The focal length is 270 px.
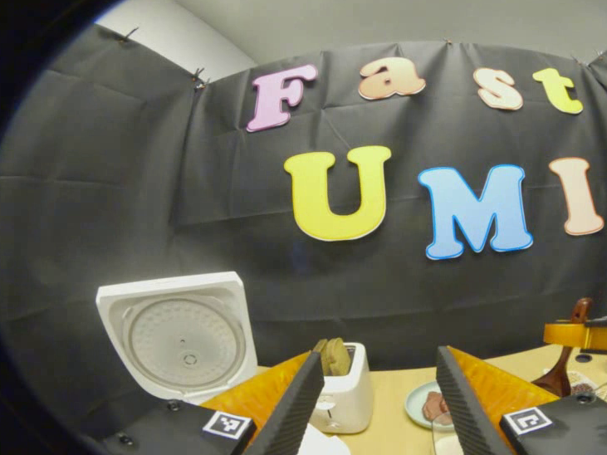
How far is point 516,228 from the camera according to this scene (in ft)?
2.122

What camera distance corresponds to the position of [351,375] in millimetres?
464

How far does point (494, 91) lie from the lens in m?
0.689

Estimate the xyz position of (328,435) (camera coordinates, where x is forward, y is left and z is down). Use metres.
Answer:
(0.430, -0.012, 0.535)

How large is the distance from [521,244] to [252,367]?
86.8cm

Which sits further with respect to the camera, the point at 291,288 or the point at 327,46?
the point at 327,46

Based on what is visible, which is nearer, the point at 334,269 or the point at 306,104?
the point at 334,269

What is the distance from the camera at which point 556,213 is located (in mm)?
584

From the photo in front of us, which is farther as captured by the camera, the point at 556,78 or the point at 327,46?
the point at 327,46

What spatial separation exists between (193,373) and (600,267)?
1281mm

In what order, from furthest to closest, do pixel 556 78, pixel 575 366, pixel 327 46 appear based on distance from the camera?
pixel 327 46, pixel 556 78, pixel 575 366

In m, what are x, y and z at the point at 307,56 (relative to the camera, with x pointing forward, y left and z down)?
(1.014, 0.048, -0.913)

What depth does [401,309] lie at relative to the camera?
0.776 metres

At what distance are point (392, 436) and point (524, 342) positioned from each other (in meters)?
0.628

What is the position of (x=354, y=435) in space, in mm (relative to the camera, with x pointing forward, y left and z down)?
(416, -70, 530)

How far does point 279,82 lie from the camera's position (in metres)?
1.029

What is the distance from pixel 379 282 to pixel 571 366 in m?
0.707

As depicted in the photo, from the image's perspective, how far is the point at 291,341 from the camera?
2.924 feet

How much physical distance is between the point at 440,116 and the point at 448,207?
38.3 centimetres

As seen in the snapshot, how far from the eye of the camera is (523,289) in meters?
0.619

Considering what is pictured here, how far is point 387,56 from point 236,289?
1.123 meters

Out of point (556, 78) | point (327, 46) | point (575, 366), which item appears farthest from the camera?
point (327, 46)

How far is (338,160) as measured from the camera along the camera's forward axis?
2.947 ft
